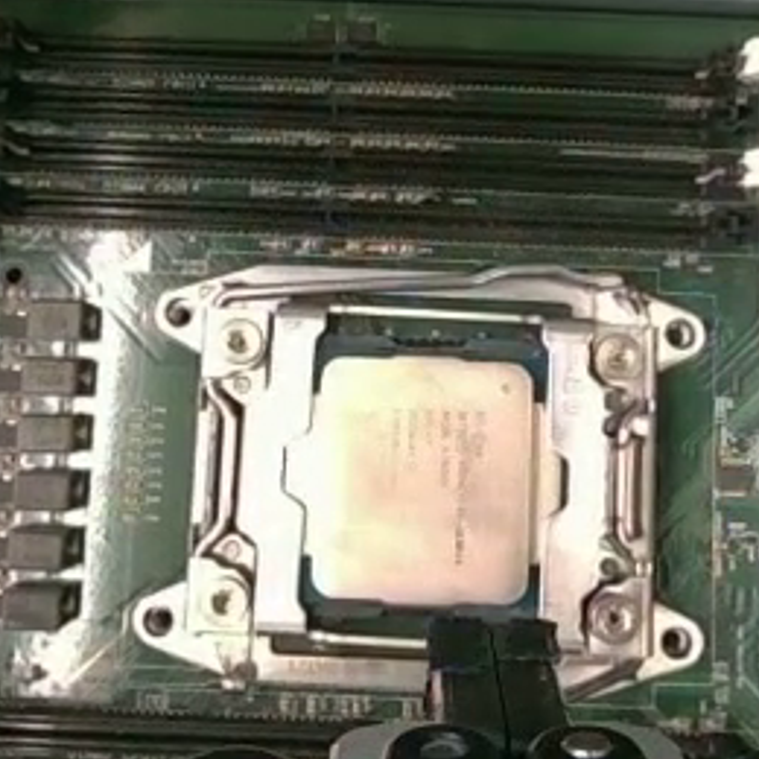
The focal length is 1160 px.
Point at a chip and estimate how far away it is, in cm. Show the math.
Pixel: (418, 474)
Edges: (418, 606), (423, 358)
Apparent span = sqrt((423 - 418)**2 + (606 - 358)**2) = 248 px
Actual span ~ 4.3 cm
Depth = focal length * actual span / apparent span = 1160 * 4.3 / 248 = 20.1 cm
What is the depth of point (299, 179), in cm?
22.1
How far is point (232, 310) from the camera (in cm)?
21.3
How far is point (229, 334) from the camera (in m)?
0.212
